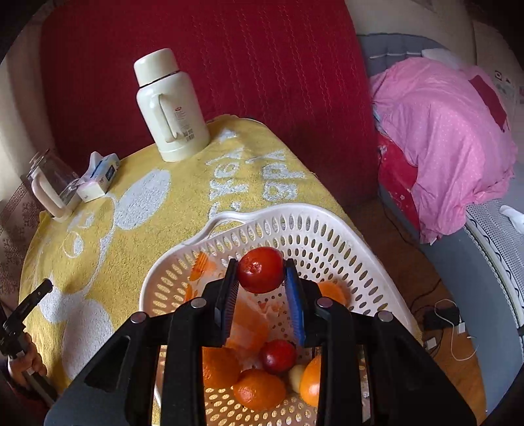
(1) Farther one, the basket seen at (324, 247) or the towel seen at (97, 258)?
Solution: the towel
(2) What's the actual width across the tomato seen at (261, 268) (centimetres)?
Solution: 2.7 centimetres
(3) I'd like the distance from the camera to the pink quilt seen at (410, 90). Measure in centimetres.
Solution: 71.4 centimetres
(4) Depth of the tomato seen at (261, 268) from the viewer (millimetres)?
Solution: 110 millimetres
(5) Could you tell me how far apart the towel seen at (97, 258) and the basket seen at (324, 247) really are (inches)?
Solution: 13.8 inches
